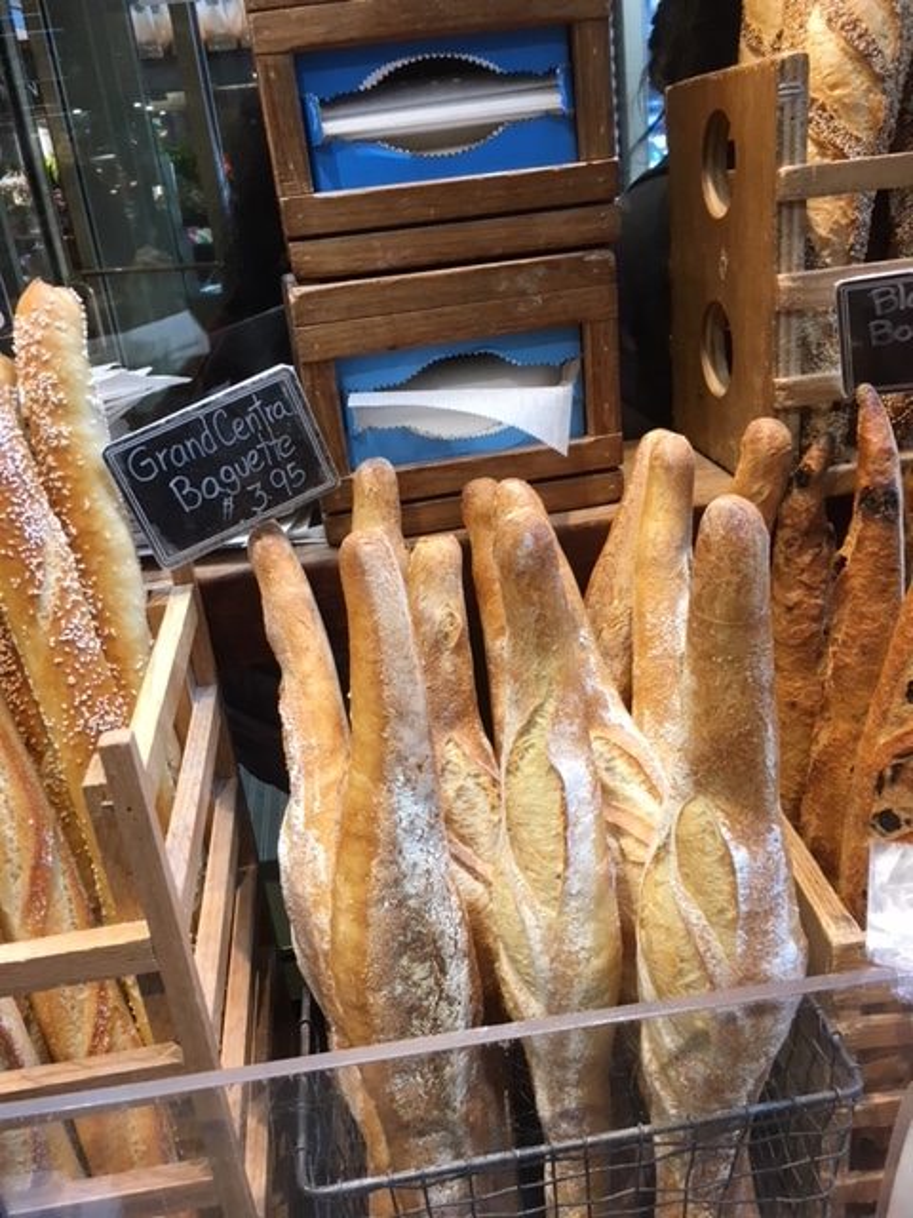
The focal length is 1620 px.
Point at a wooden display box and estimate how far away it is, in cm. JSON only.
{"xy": [449, 322], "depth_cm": 123.3}
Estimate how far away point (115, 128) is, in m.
1.532
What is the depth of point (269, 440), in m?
1.142
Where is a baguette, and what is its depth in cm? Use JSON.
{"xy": [550, 851], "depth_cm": 102.2}
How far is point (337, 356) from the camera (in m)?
1.227
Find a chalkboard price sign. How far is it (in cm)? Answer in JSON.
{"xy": [221, 465], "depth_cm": 113.2}
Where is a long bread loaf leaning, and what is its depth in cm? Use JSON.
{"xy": [400, 889], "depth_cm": 99.4}
